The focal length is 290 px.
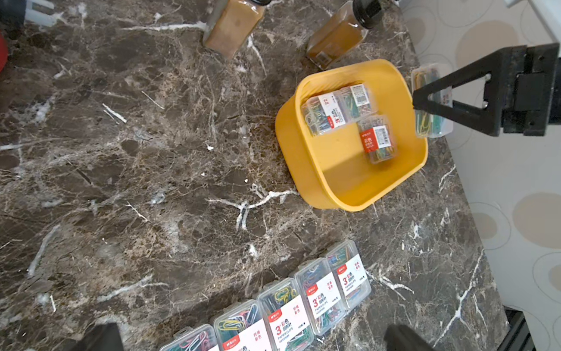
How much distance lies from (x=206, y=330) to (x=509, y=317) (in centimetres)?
71.0

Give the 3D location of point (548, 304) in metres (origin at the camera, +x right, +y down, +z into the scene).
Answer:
(0.542, 0.247, 0.651)

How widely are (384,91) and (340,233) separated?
0.23 meters

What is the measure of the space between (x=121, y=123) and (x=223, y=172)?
118mm

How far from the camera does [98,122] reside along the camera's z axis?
26.4cm

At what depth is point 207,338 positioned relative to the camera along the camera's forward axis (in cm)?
26.4

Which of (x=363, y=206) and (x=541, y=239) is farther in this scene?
(x=541, y=239)

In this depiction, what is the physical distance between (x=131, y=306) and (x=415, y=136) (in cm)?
44.8

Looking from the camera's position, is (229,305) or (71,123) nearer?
(71,123)

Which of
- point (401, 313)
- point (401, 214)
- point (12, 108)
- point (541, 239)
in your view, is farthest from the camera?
point (541, 239)

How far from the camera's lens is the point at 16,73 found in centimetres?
23.2

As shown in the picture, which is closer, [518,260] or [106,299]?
[106,299]

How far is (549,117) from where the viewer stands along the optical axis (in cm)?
26.5

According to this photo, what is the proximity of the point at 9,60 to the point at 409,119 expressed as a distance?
0.51 m

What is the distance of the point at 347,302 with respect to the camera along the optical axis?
1.220 feet

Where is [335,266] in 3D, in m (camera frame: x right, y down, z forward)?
(0.067, 0.108, 0.377)

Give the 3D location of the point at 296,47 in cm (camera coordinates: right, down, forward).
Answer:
(2.2, -18.4, 44.8)

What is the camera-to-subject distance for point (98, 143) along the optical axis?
0.26 m

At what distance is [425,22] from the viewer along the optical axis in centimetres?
70.2

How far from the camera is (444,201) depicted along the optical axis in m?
0.60

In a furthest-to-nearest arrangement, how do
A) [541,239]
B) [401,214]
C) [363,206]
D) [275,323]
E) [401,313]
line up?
[541,239]
[401,214]
[401,313]
[363,206]
[275,323]

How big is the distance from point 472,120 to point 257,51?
0.26 meters

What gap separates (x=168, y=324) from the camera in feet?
0.87
